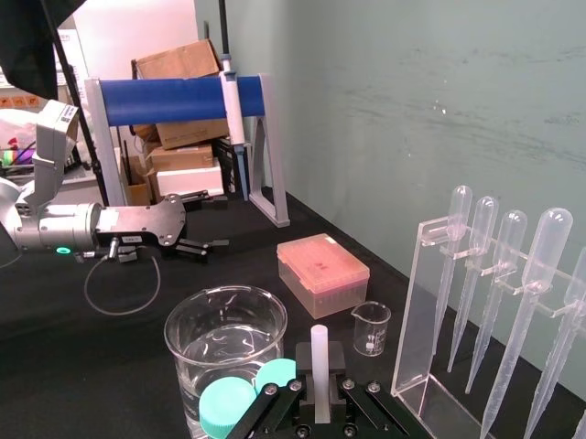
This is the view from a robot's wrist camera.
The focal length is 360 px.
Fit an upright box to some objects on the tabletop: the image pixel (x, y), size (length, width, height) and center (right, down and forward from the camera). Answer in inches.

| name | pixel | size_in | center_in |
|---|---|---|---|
| small glass beaker | [372, 317] | [1.6, 1.5, 2.0] | [3.5, 4.9, 16.0] |

